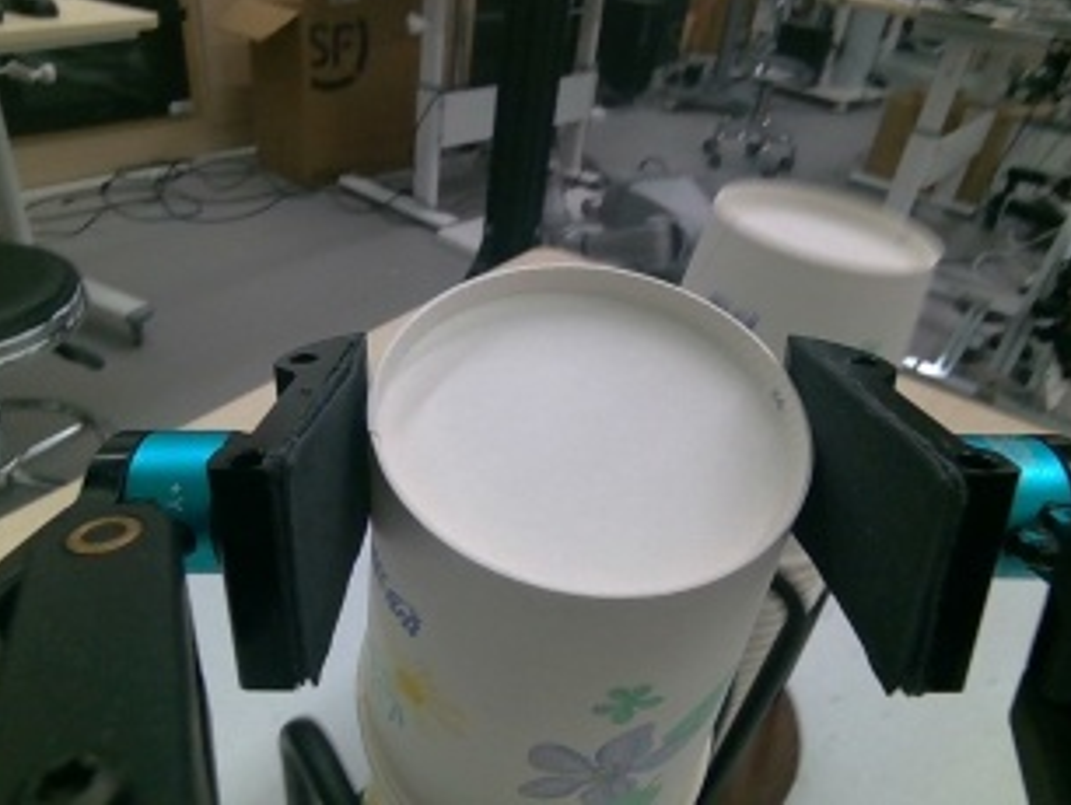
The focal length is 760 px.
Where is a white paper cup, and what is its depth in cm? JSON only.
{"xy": [586, 421], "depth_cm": 9.4}
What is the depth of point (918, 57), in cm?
461.1
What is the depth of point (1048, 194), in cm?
285.2
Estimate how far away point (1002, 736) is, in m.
0.30
